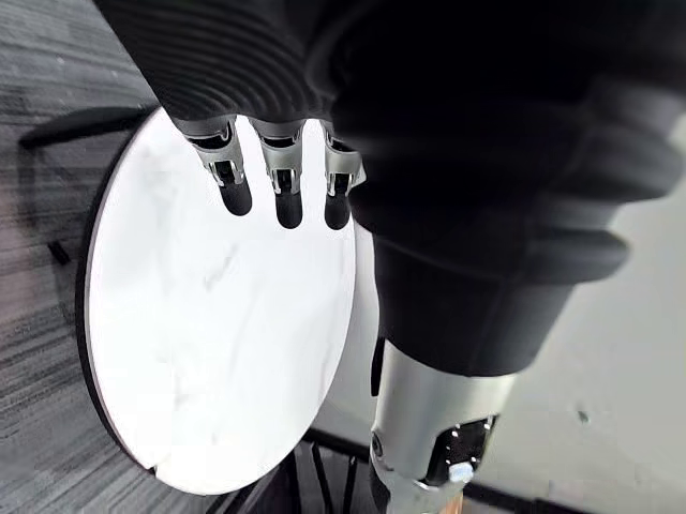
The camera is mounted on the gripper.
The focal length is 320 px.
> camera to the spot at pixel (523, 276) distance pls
around 0.062 m
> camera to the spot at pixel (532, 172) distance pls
around 0.053 m
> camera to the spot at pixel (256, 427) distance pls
around 0.489 m
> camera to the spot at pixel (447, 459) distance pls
around 0.074 m
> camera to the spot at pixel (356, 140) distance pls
around 0.066 m
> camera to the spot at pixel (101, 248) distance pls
around 0.260 m
